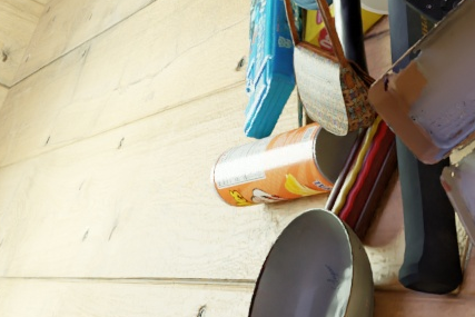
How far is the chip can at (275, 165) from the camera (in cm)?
97.3
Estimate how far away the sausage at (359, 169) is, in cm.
86.2
